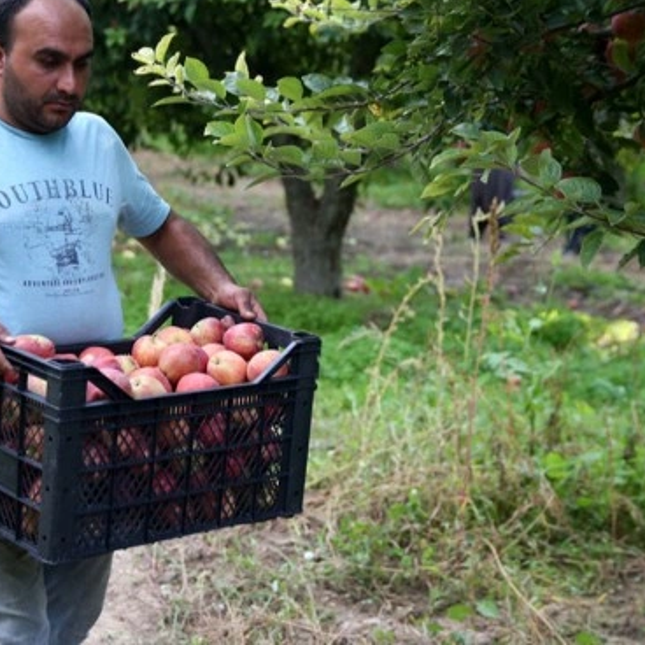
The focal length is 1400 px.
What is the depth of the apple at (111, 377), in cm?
260.0
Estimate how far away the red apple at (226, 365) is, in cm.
276.0
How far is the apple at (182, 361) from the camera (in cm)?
277.0
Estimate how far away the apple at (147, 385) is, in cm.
265.6
